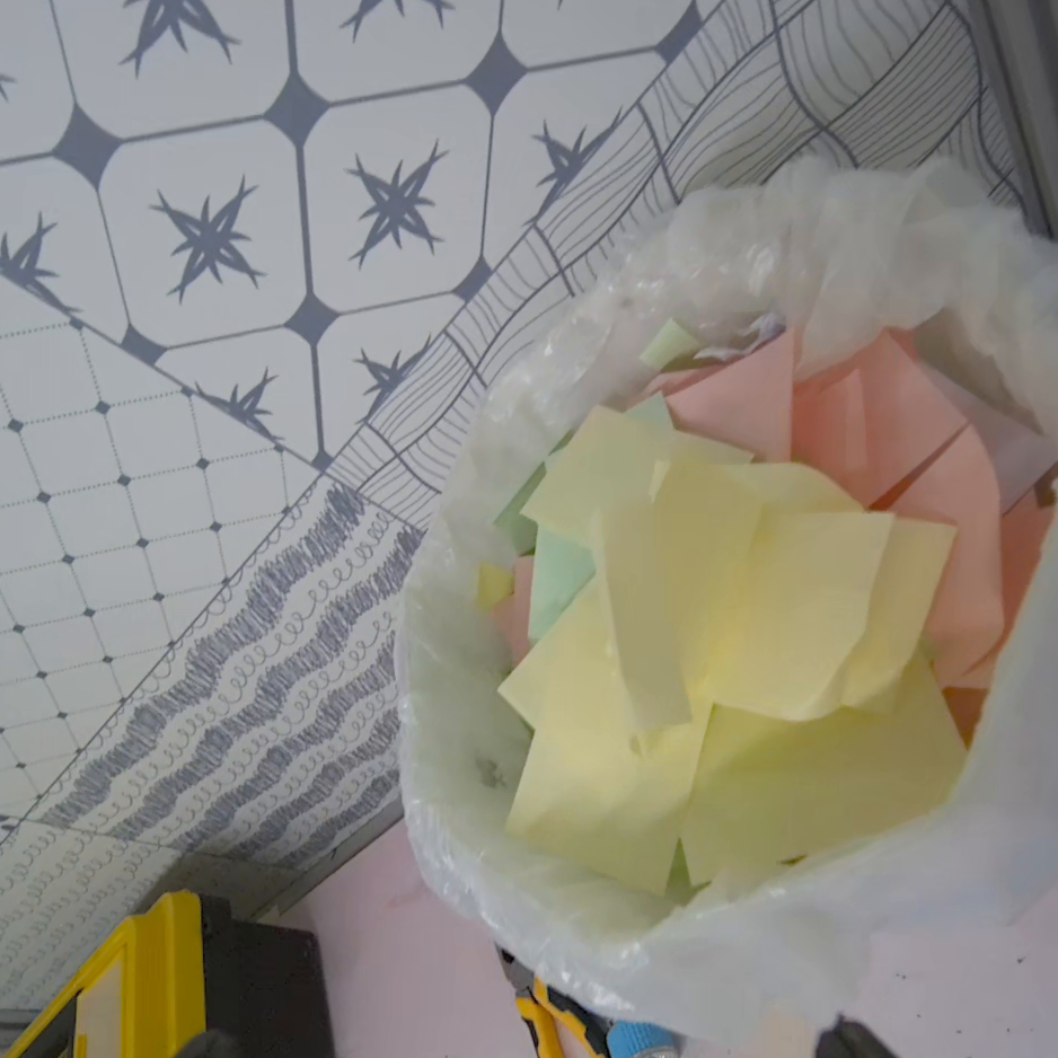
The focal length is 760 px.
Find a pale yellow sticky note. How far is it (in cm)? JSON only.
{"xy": [794, 617], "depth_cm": 19.1}
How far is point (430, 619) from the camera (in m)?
0.301
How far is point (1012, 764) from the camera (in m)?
0.152
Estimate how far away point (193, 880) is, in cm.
76.4
